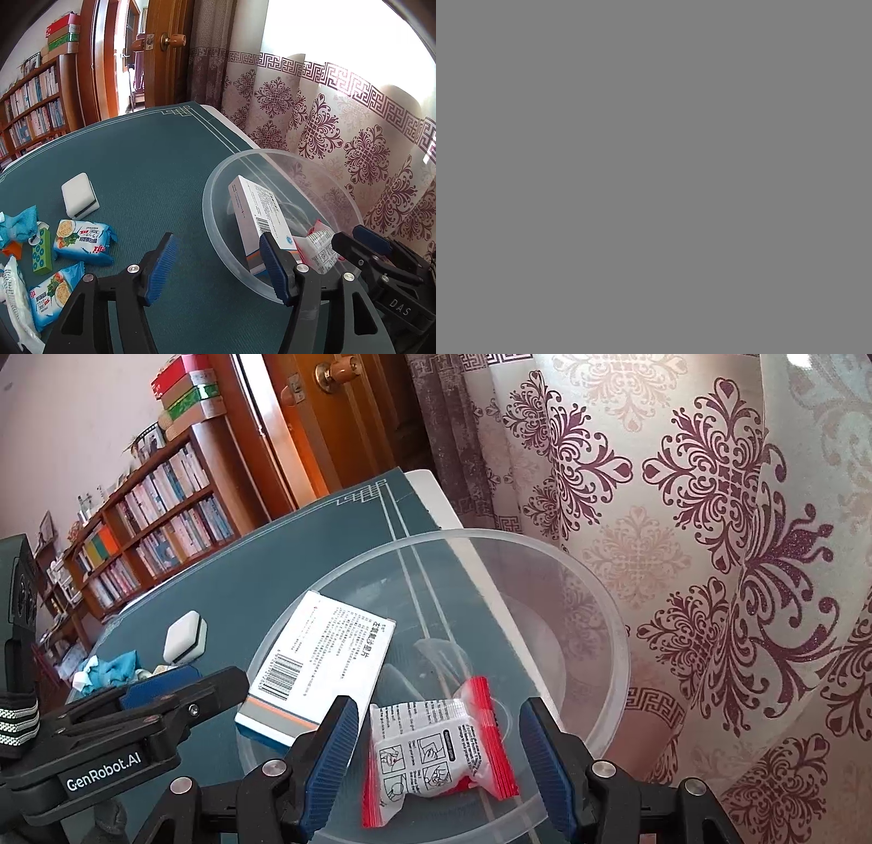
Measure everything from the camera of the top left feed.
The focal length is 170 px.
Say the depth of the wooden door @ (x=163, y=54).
Looks like 0.405 meters.
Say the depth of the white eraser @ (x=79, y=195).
Looks like 0.156 meters.
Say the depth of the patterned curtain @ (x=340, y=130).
Looks like 0.239 meters.
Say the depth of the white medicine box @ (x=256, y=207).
Looks like 0.154 meters.
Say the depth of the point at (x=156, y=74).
Looks like 0.405 meters.
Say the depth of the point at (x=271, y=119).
Looks like 0.510 meters.
